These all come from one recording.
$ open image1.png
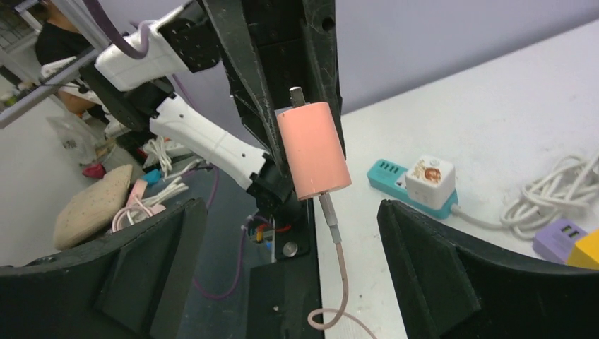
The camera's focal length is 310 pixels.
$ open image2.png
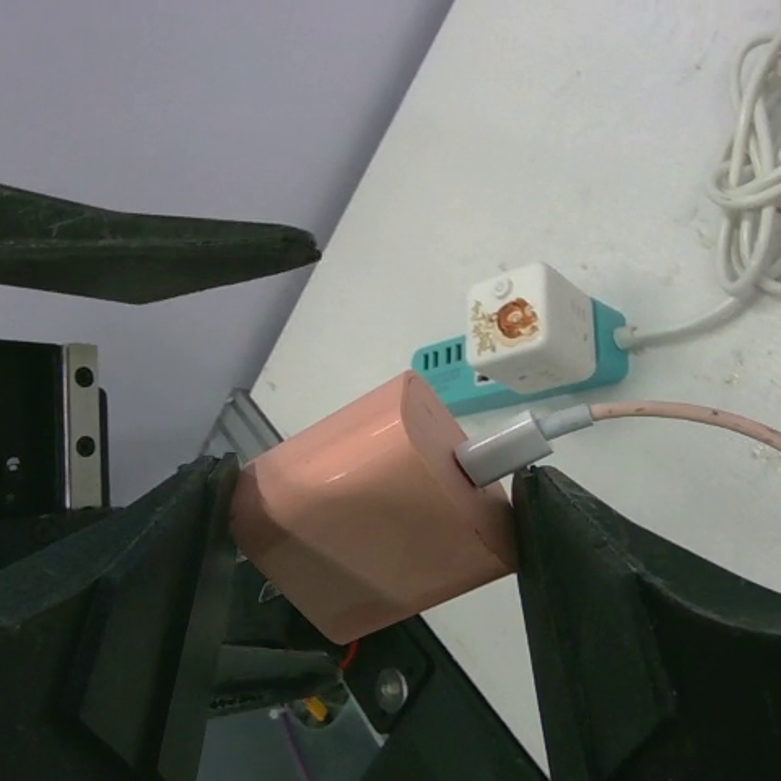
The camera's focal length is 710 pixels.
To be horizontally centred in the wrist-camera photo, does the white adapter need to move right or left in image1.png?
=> left
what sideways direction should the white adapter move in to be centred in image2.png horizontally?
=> left
